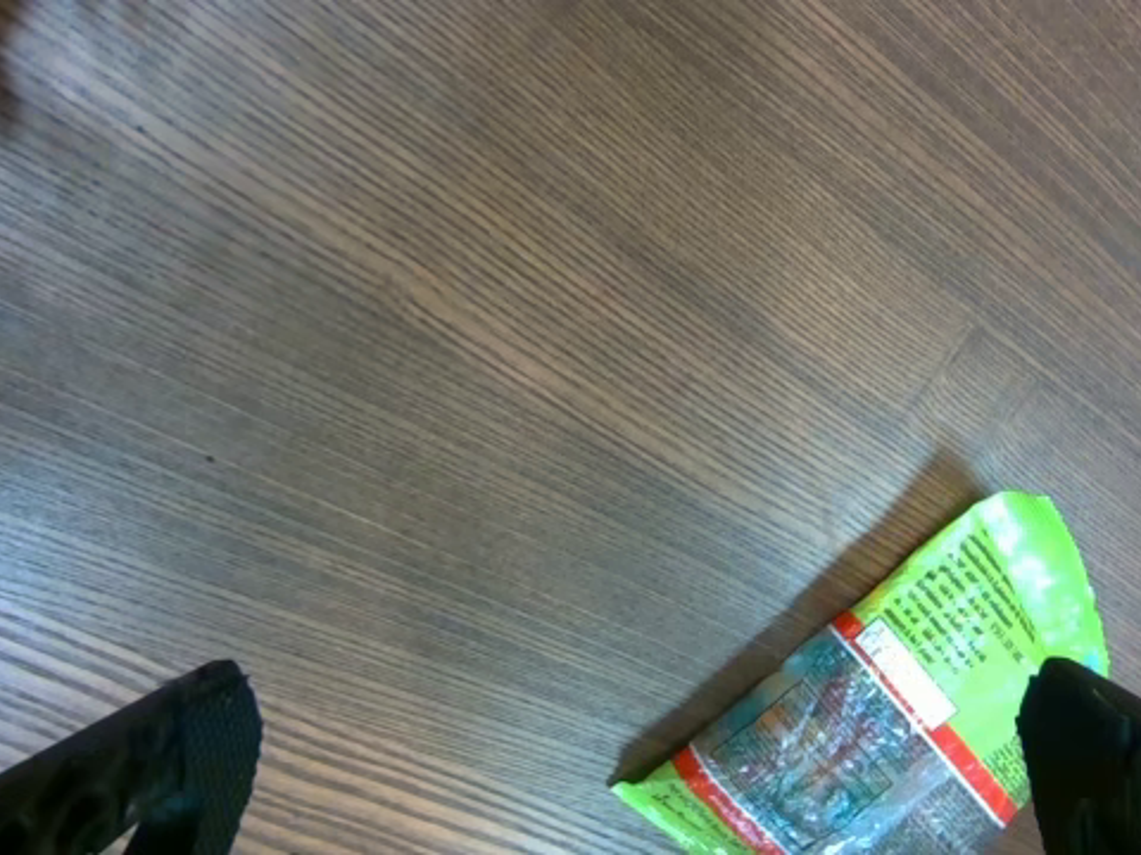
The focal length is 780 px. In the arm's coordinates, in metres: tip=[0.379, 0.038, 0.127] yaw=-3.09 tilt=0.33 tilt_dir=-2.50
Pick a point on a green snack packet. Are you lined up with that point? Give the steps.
Green snack packet: pixel (861, 758)
Spot straight below the gripper: (511, 416)
Gap right in the picture ≈ 0.116 m
Gap up in the picture ≈ -0.128 m
Picture right, in the arm's axes = (cos(yaw), sin(yaw)) = (cos(-3.09), sin(-3.09)) = (-0.999, -0.052)
Picture up, in the arm's axes = (-sin(yaw), cos(yaw)) = (0.052, -0.999)
Move = gap right · picture right + gap up · picture up = 0.116 · (-0.999, -0.052) + (-0.128) · (0.052, -0.999) = (-0.123, 0.122) m
Goal = tip + move = (0.379, 0.038) + (-0.123, 0.122) = (0.256, 0.160) m
Distance to move = √((-0.123)² + 0.122²) = 0.173 m
Lined up (within 0.02 m)? 0.173 ≥ 0.02, so no
